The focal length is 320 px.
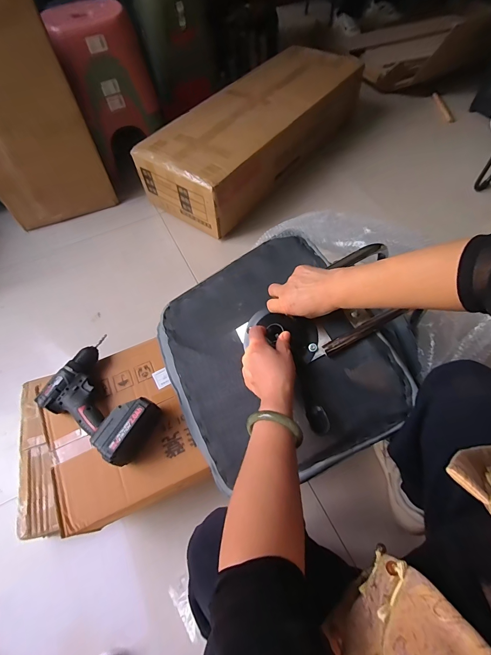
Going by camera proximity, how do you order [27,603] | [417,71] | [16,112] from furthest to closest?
1. [417,71]
2. [16,112]
3. [27,603]

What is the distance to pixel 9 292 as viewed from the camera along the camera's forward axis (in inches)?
43.09

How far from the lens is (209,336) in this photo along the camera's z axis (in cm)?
59.9

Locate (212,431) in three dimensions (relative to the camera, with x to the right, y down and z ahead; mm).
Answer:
(-58, 179, 550)

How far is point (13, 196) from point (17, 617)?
1234 millimetres

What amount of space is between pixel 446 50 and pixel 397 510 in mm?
2004

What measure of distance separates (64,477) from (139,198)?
1118 millimetres

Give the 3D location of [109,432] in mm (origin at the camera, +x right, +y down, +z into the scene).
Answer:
(-233, 179, 544)

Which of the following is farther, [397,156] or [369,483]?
[397,156]

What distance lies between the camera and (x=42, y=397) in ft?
1.964

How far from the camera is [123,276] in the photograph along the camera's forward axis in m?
1.126

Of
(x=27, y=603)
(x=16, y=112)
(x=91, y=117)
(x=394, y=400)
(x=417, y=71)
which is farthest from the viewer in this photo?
(x=417, y=71)

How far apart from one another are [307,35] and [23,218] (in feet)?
6.705

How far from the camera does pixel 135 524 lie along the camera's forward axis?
0.833 meters

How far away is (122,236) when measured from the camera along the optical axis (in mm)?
1214

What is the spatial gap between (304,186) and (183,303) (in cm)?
103.0

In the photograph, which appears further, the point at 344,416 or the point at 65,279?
the point at 65,279

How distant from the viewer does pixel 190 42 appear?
1.350m

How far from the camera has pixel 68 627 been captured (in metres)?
0.687

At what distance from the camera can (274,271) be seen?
0.605 metres

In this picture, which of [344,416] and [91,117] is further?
[91,117]

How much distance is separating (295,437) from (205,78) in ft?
5.546

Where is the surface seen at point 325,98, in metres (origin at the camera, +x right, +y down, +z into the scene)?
(0.321, -0.925, 1.291)
